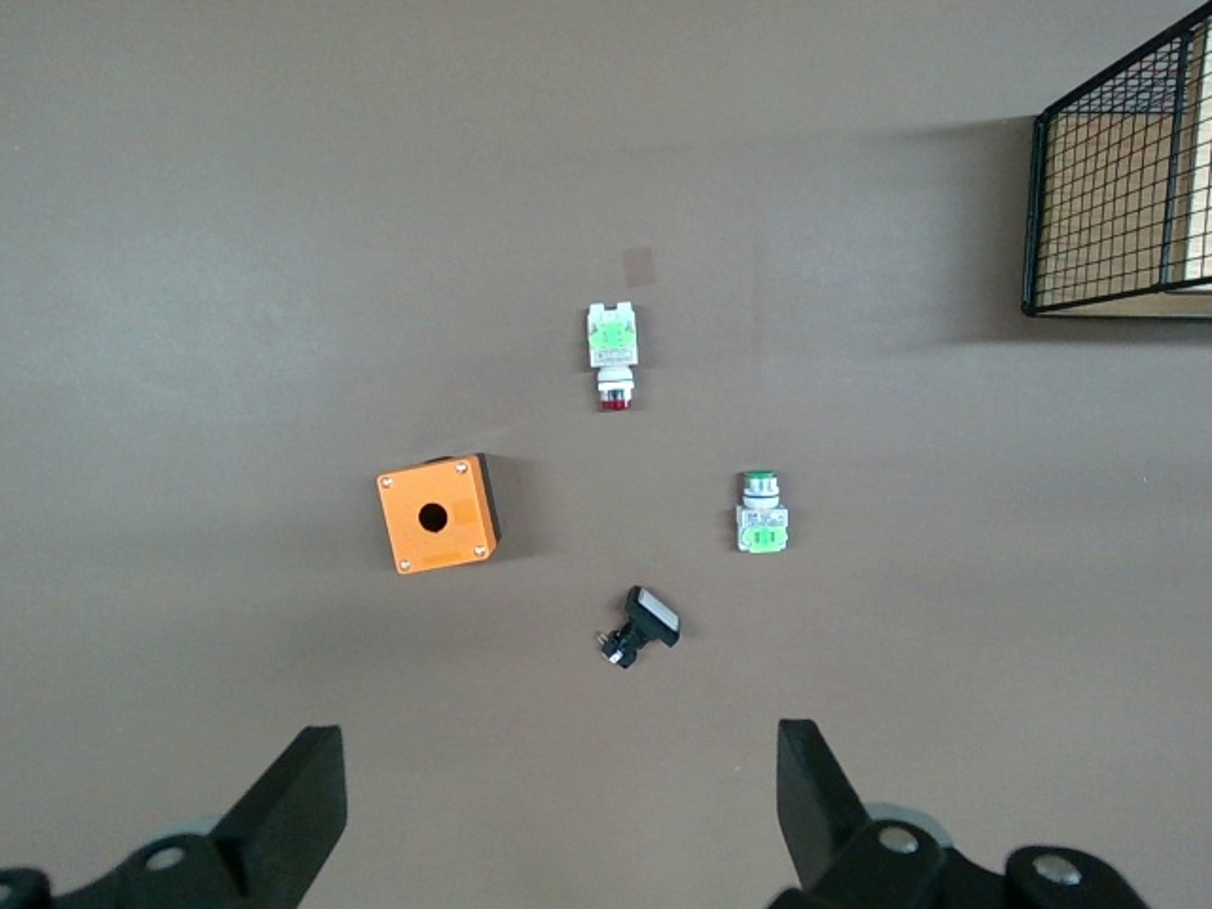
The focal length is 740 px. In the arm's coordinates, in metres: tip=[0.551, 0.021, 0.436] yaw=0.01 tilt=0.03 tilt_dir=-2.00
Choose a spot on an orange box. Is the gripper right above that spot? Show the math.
Orange box: at (440, 512)
Where the gripper would land: (607, 476)
Offset right in the picture ≈ -0.125 m
Offset up in the picture ≈ -0.019 m
Picture right, in the arm's axes = (cos(yaw), sin(yaw)) = (cos(0.01), sin(0.01)) = (1.000, 0.010)
Picture up, in the arm's axes = (-sin(yaw), cos(yaw)) = (-0.010, 1.000)
Move = offset right · picture right + offset up · picture up = -0.125 · (1.000, 0.010) + (-0.019) · (-0.010, 1.000) = (-0.125, -0.020) m
New position = tip + move = (0.551, 0.021) + (-0.125, -0.020) = (0.426, 0.001) m
Distance to move = √((-0.125)² + (-0.020)²) = 0.127 m
Lined up (within 0.02 m)? 0.127 ≥ 0.02, so no
